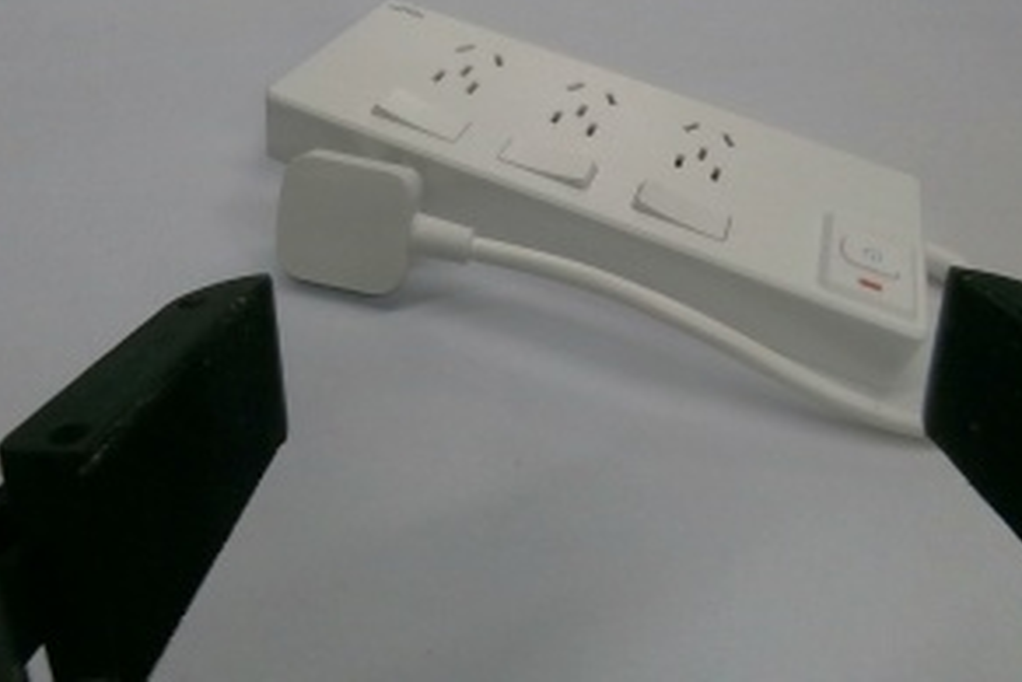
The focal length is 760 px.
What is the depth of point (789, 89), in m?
0.356
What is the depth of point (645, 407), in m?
0.206
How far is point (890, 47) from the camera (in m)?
0.411
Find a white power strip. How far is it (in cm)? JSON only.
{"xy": [593, 169], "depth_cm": 23.7}
